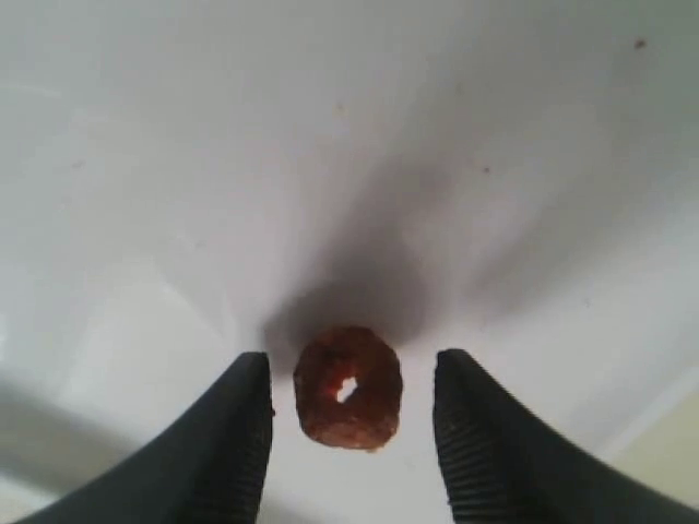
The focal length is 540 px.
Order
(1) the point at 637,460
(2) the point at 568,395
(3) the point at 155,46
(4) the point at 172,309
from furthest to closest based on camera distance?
1. (1) the point at 637,460
2. (2) the point at 568,395
3. (4) the point at 172,309
4. (3) the point at 155,46

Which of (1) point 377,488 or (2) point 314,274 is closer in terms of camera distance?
(2) point 314,274

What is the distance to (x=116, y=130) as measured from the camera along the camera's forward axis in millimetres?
100

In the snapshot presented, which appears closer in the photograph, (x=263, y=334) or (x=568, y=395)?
(x=263, y=334)

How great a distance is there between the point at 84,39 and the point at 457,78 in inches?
2.70

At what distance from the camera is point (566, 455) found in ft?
0.250

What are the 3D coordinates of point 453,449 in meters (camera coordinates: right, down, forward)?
(0.020, 0.040, 0.103)

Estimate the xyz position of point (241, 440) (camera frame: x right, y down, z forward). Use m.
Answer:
(-0.018, 0.034, 0.092)

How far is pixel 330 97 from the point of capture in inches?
4.13

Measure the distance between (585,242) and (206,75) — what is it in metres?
0.094

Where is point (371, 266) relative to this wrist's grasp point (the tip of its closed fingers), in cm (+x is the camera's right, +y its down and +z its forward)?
(0.4, -2.8, 0.3)

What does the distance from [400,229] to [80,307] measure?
0.230ft

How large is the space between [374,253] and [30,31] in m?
0.077

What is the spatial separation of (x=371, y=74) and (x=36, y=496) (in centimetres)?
12.4

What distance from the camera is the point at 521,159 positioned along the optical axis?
118 millimetres

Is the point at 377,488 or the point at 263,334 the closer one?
the point at 263,334

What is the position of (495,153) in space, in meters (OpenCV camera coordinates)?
(0.032, -0.019, 0.116)

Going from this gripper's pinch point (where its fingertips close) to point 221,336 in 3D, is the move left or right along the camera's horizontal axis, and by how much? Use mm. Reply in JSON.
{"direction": "left", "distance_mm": 31}

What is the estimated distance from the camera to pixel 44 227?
10.6 cm

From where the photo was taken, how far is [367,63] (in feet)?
0.339

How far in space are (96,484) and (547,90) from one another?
10.6 cm

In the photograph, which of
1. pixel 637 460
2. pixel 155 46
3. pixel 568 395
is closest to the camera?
pixel 155 46

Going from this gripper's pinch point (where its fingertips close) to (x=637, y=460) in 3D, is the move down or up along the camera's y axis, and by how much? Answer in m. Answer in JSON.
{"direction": "down", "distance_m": 0.037}

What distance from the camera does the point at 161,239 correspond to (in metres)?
0.111

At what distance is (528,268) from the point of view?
131mm

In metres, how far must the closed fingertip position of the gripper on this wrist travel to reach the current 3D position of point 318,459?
0.037

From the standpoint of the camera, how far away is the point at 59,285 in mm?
111
